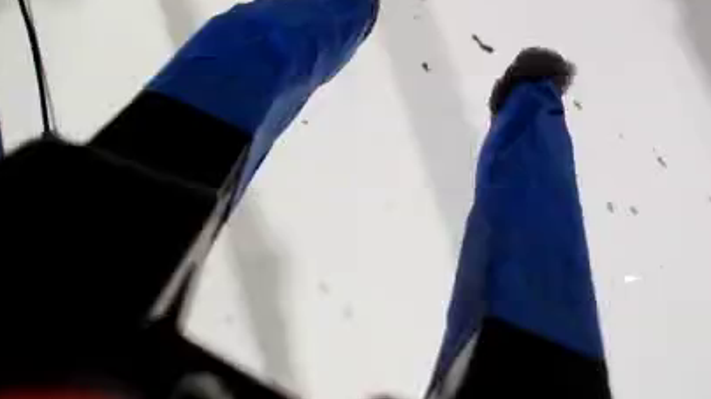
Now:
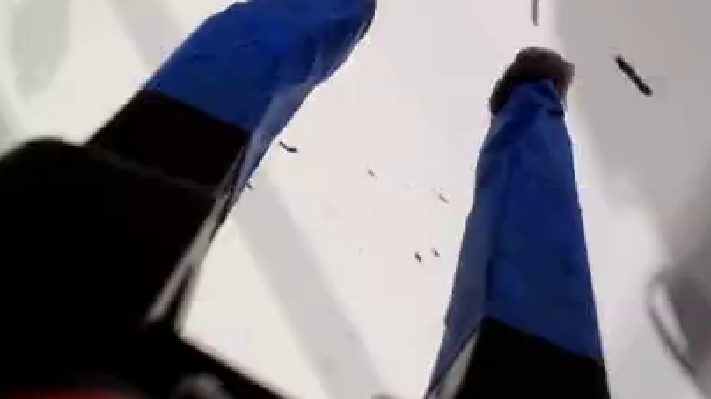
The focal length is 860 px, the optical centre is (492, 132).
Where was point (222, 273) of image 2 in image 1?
[386, 159]
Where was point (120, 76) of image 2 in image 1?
out of view
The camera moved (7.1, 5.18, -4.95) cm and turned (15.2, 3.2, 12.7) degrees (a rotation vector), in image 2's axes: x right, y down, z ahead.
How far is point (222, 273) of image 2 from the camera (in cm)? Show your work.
Same point in image 1: (386, 159)
Lens distortion: small
Without the rotation = (386, 159) rotated by (-15.2, -3.2, -12.7) degrees = (366, 424)
Shift in y = 424 − 273 = 151 px
Pixels from centre = 424 − 132 = 292 px
Depth = (focal length × move down − pixels from centre × move ahead) ÷ shift = (860 × 5.18 − 292 × (-4.95)) ÷ 151 = (4454.8 − (-1445.4)) ÷ 151 = 5900.2 ÷ 151 = 39.1 cm
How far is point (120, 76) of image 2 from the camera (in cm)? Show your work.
Same point in image 1: out of view, so can't triangulate
Depth ≈ 40.2 cm
